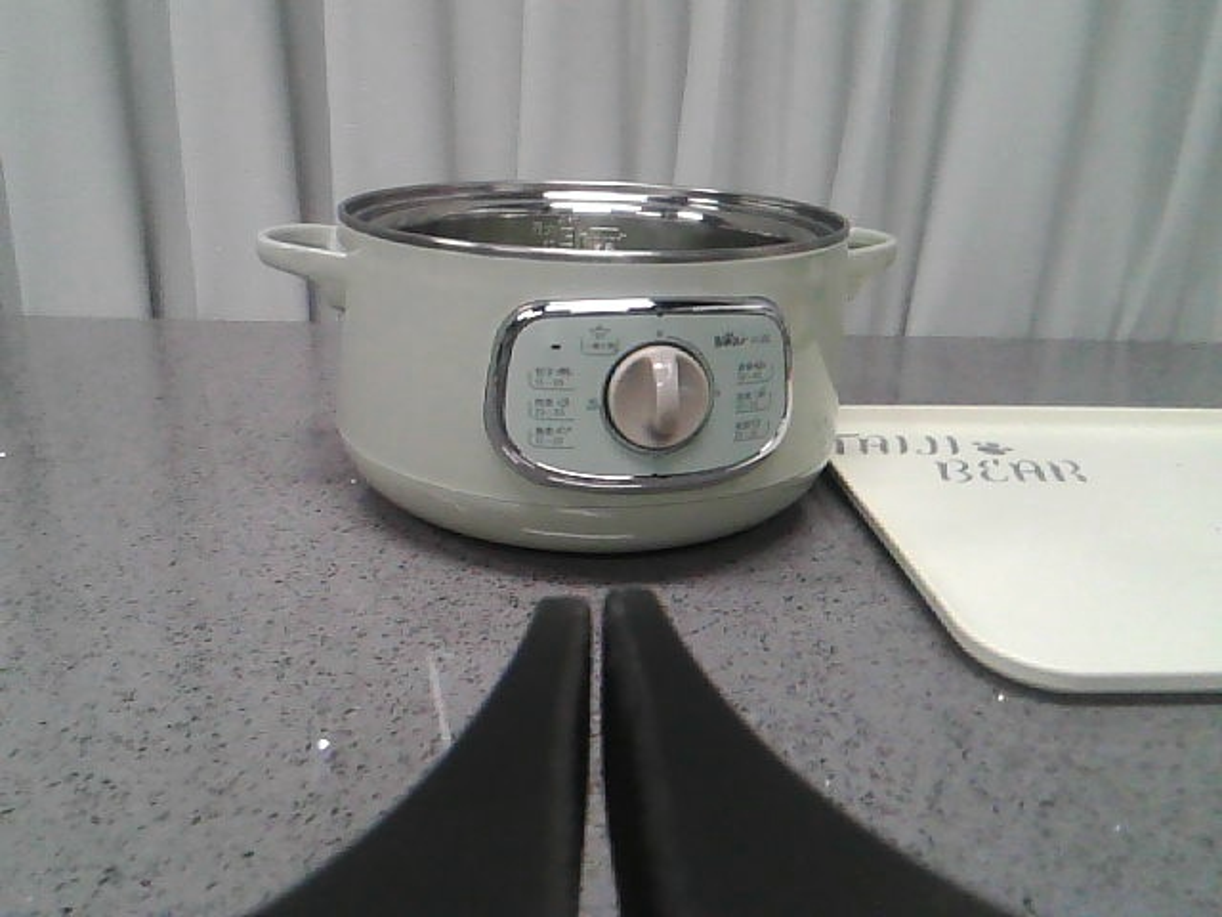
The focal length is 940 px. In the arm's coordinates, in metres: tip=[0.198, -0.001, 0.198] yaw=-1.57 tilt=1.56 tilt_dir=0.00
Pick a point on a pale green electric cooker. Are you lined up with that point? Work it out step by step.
Pale green electric cooker: pixel (590, 365)
Spot straight below the gripper: below the image
Offset right in the image ~ 0.006 m
Offset up in the image ~ 0.230 m
Image right, in the arm's axes = (cos(yaw), sin(yaw)) = (cos(-1.57), sin(-1.57)) = (0.001, -1.000)
Image up, in the arm's axes = (-sin(yaw), cos(yaw)) = (1.000, 0.001)
Move = offset right * image right + offset up * image up = 0.006 * (0.001, -1.000) + 0.230 * (1.000, 0.001) = (0.230, -0.006) m
New position = tip + move = (0.198, -0.001) + (0.230, -0.006) = (0.428, -0.007) m
Distance to move = sqrt(0.230**2 + (-0.006)**2) = 0.230 m
Lined up (within 0.02 m)? 0.230 >= 0.02, so no
